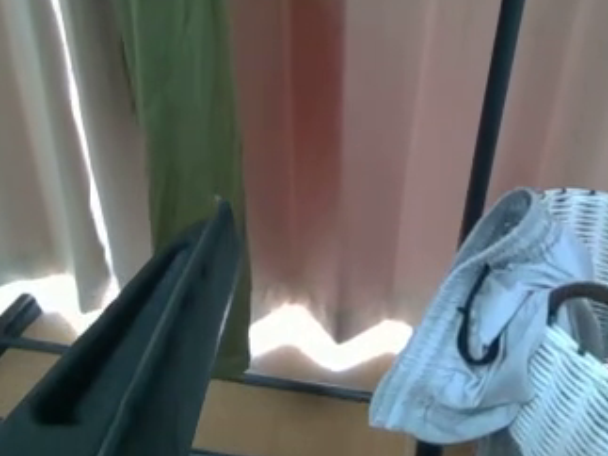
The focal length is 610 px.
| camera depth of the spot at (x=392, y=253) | 39.7 inches. |
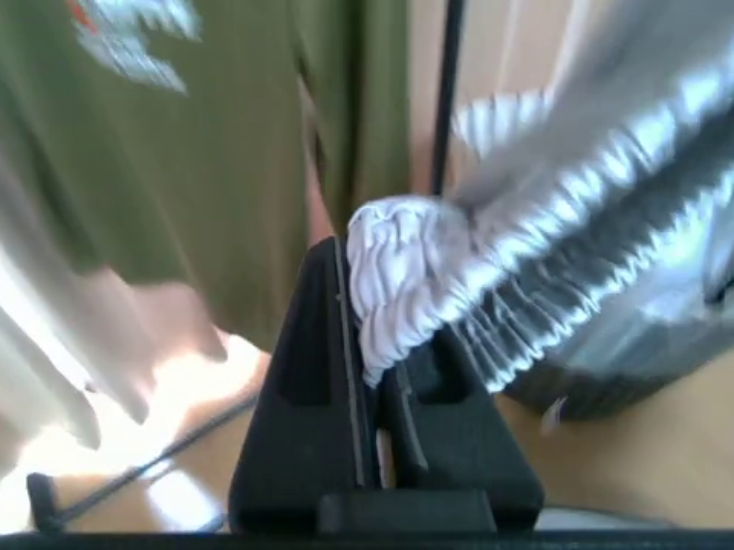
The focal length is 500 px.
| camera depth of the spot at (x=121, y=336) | 30.1 inches. |
